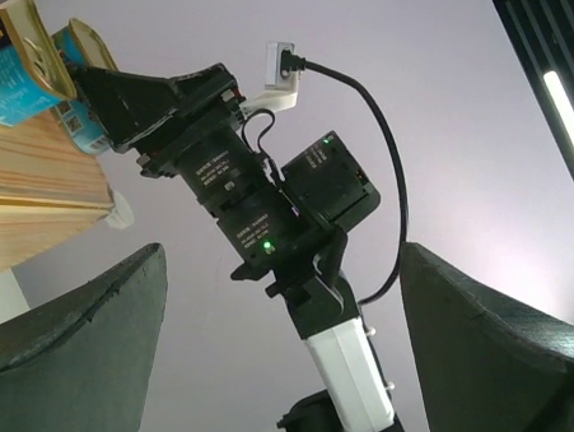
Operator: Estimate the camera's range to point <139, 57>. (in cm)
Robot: 85 centimetres
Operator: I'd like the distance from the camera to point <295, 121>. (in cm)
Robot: 86 centimetres
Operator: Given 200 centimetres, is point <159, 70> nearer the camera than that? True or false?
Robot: True
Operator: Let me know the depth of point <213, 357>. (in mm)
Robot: 877 millimetres
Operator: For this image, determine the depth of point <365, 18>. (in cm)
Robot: 85 centimetres
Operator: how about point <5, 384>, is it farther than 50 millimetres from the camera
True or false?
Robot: True
